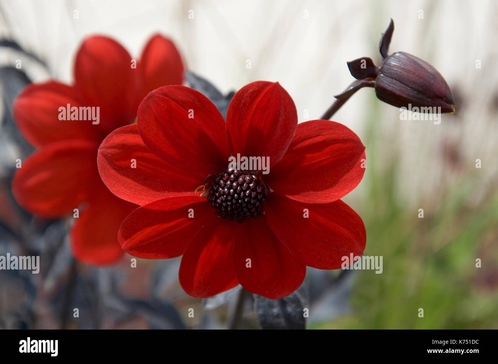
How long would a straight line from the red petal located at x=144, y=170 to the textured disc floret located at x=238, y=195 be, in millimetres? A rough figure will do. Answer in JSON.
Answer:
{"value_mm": 31}
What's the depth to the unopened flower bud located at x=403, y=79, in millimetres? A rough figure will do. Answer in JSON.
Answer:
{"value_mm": 166}
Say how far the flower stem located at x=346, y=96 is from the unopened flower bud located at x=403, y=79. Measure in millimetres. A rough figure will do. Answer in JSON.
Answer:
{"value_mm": 18}
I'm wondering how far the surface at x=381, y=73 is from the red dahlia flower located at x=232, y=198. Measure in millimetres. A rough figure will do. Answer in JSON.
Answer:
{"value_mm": 61}
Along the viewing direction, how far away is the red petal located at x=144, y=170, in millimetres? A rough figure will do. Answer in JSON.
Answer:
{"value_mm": 170}
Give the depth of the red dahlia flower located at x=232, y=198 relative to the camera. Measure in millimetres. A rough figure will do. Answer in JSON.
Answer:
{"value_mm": 165}
